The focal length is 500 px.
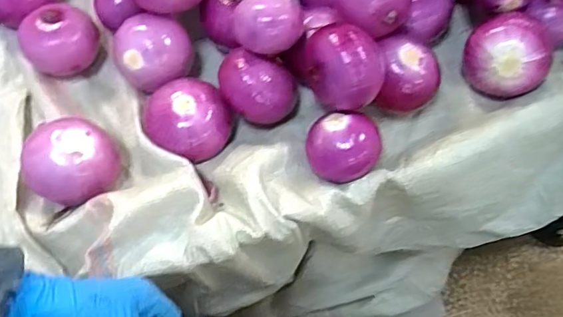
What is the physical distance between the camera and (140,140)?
0.537 meters

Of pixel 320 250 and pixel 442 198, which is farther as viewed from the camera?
pixel 320 250

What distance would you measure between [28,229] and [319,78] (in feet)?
1.059

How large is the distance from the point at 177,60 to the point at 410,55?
0.824 ft

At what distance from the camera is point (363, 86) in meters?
0.466

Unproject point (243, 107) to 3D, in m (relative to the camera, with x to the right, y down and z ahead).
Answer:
(-0.040, -0.053, 0.524)

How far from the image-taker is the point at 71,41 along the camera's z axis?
1.875 feet

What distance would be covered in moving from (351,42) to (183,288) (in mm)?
341

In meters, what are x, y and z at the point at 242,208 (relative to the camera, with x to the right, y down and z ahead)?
(-0.038, 0.049, 0.496)

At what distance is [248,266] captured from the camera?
0.529 meters

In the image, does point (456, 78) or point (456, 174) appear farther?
point (456, 78)

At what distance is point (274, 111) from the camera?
1.731ft

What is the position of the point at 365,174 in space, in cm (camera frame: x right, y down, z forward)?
(8.4, 1.6, 50.4)

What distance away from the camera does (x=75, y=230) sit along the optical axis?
0.501m

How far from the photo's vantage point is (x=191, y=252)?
1.560 ft

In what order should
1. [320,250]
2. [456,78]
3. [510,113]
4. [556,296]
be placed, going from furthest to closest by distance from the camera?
[556,296] > [320,250] > [456,78] > [510,113]

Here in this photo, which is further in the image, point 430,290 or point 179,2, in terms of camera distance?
point 430,290

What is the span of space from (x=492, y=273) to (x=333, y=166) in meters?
1.029

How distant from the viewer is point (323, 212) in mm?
488

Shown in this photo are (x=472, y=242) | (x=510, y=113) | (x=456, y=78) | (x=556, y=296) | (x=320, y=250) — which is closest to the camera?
(x=510, y=113)

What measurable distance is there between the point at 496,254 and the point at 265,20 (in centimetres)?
112.3

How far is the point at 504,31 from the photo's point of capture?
1.723 feet

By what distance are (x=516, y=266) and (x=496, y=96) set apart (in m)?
0.960
